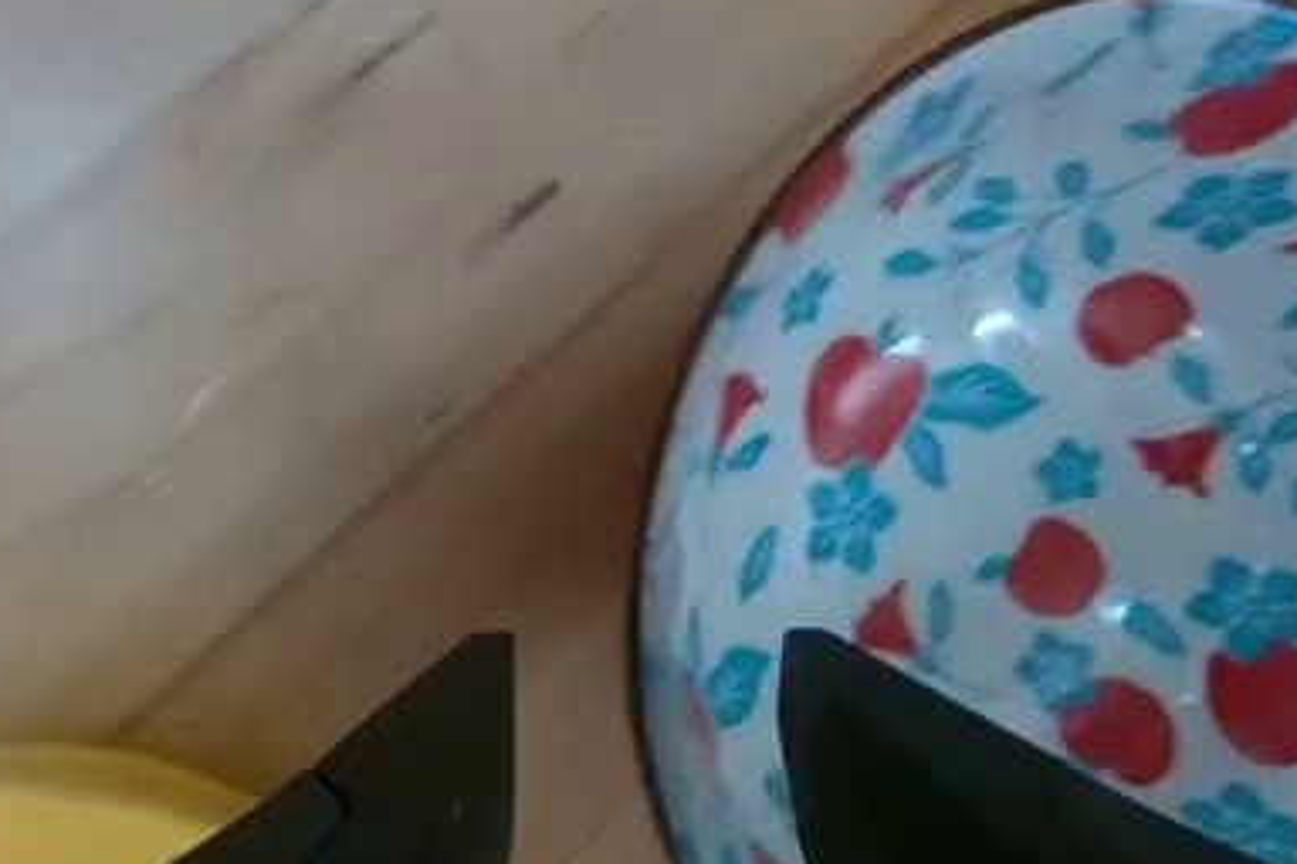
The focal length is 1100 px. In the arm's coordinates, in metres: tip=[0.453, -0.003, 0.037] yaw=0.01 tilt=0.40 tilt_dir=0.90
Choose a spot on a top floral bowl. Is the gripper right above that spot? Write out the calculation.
Top floral bowl: at (1129, 435)
Where the gripper would land: (549, 619)
Error right in the image ≈ 0.076 m
Error up in the image ≈ 0.025 m
Image right, in the arm's axes = (cos(yaw), sin(yaw)) = (cos(0.01), sin(0.01)) = (1.000, 0.010)
Image up, in the arm's axes = (-sin(yaw), cos(yaw)) = (-0.010, 1.000)
Move = error right · image right + error up · image up = 0.076 · (1.000, 0.010) + 0.025 · (-0.010, 1.000) = (0.076, 0.026) m
Goal = tip + move = (0.453, -0.003) + (0.076, 0.026) = (0.529, 0.023) m
Distance to move = √(0.076² + 0.026²) = 0.080 m
Lined up (within 0.02 m)? 0.080 ≥ 0.02, so no
